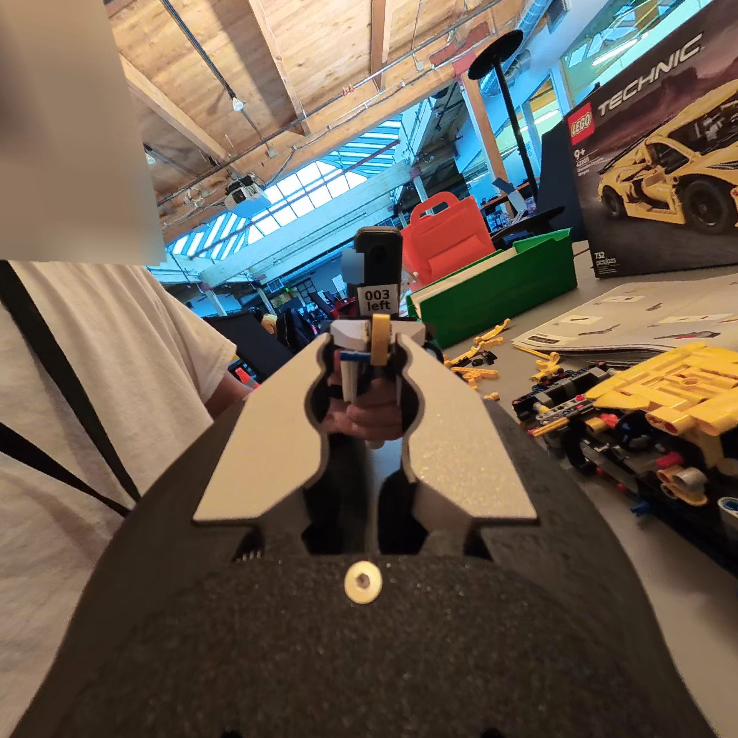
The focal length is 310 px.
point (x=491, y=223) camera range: 188 inches
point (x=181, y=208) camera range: 188 inches
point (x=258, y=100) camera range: 156 inches
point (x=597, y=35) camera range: 163 inches
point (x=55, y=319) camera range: 10 inches
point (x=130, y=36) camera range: 102 inches
